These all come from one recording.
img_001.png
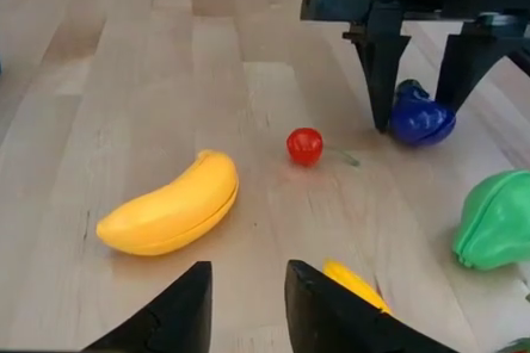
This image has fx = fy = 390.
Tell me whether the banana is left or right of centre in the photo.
left

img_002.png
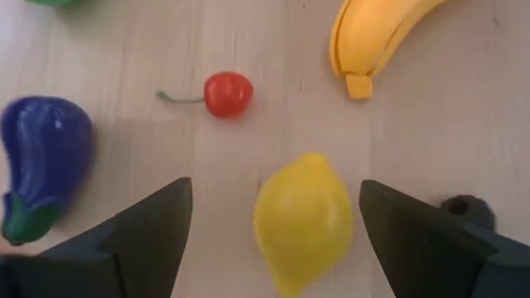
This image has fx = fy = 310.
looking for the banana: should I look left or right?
right

